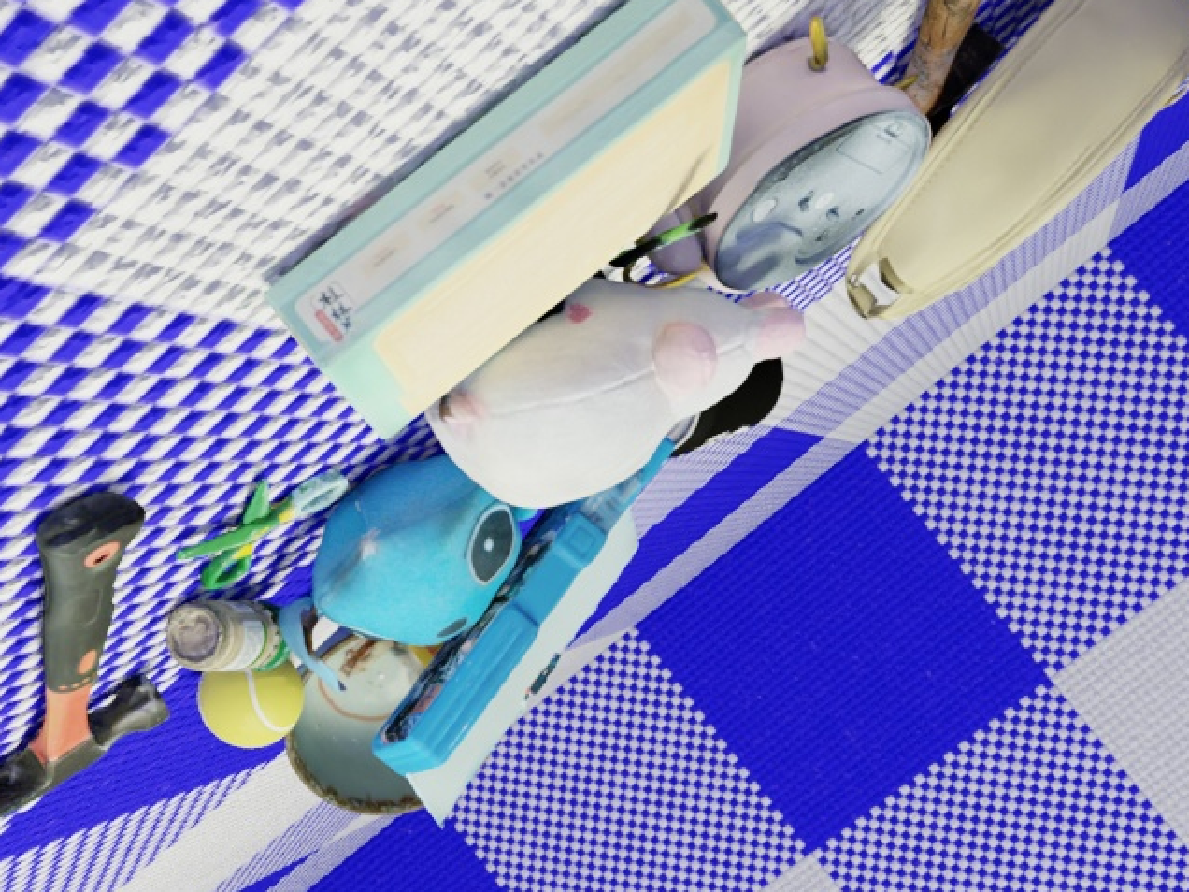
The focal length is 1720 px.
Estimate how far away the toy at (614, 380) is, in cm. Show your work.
Endpoints: (501, 500), (771, 293)
True size ≈ 15.8 cm
Size in the image = √((771 - 501)² + (500 - 293)²) = 340 px
Distance from the camera = focal length · true size / size in the image = 1720 · 15.8 / 340 = 79.9 cm
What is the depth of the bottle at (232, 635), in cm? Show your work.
Endpoints: (164, 636), (280, 633)
True size ≈ 6.5 cm
Size in the image = √((280 - 164)² + (636 - 633)²) = 116 px
Distance from the camera = focal length · true size / size in the image = 1720 · 6.5 / 116 = 96.4 cm
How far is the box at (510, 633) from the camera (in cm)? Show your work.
Endpoints: (670, 438), (406, 781)
True size ≈ 26.6 cm
Size in the image = √((670 - 406)² + (781 - 438)²) = 433 px
Distance from the camera = focal length · true size / size in the image = 1720 · 26.6 / 433 = 105.7 cm
